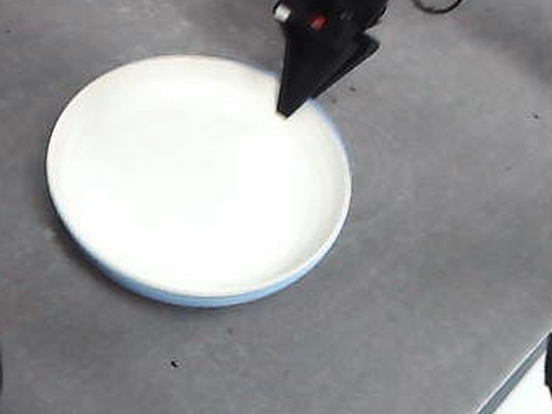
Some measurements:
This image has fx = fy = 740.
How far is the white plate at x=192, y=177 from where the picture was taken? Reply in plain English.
Somewhere near 54.4cm.
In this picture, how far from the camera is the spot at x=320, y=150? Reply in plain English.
56.2cm or so.
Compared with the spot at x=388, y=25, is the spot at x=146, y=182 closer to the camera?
Yes
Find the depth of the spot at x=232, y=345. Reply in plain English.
Its depth is about 49.2cm.
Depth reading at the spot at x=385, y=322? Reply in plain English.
Somewhere near 51.6cm.
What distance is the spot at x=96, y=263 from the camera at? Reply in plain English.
Roughly 51.3cm from the viewpoint.
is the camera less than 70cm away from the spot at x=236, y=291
Yes
